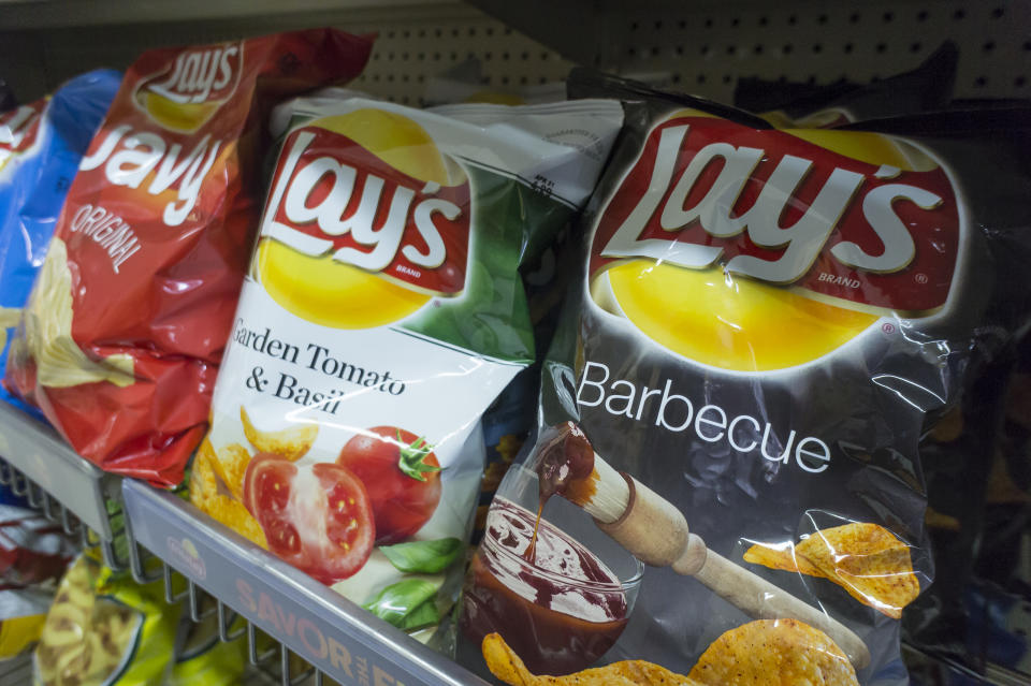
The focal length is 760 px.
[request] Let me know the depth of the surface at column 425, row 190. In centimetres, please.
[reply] 41.3 centimeters.
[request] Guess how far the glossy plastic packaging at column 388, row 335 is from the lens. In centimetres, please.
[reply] 39.9 centimeters.
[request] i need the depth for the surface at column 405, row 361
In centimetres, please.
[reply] 39.7 centimeters.
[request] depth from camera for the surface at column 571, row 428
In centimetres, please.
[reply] 35.7 centimeters.
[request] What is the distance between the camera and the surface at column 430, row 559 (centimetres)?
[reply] 39.1 centimeters.
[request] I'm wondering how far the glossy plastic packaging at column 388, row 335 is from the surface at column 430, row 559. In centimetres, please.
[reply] 11.8 centimeters.
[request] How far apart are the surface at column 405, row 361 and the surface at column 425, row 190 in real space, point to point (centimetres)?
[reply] 9.4 centimeters.
